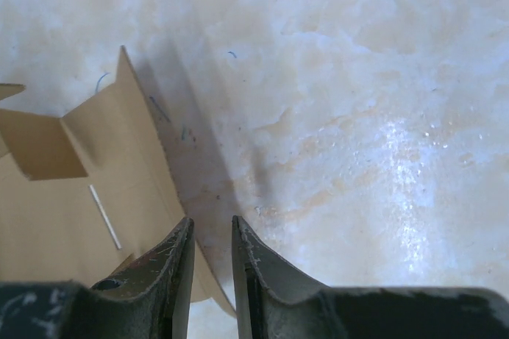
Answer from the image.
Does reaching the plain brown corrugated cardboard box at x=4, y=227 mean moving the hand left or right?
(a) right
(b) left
(b) left
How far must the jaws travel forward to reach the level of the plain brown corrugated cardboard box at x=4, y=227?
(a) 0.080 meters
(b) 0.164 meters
(a) 0.080 meters
